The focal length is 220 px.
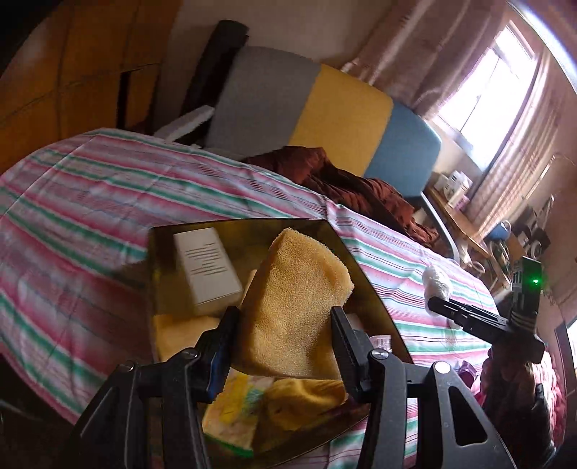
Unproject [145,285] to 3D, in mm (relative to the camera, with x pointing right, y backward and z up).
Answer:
(-170, -234, -42)

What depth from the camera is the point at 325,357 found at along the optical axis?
0.099 metres

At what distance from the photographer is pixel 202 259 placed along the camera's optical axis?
0.227 m

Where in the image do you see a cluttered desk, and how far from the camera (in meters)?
(458, 209), 1.184 meters

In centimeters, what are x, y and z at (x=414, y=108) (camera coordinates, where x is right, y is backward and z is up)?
(68.7, -83.4, 75.5)

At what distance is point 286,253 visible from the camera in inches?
4.41

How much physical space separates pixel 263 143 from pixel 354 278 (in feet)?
2.628

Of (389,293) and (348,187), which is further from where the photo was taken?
(348,187)

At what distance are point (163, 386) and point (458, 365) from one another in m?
0.533

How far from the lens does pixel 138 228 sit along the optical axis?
0.280 metres

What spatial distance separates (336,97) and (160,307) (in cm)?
98.2

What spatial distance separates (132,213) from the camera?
0.292 metres

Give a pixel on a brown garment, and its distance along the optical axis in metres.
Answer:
(346, 184), 0.623 metres

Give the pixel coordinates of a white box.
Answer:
(205, 267)

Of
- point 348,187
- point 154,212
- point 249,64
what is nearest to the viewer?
point 154,212

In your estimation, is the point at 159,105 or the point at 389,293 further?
the point at 159,105

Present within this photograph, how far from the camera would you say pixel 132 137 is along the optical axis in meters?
0.428

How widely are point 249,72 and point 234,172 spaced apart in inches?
25.58

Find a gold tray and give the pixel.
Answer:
(364, 274)

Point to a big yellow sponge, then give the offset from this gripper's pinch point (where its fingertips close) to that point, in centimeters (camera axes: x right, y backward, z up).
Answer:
(296, 303), offset (0.6, 2.8, 1.1)

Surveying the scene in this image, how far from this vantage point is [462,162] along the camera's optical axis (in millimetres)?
1096

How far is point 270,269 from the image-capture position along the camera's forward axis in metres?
0.106
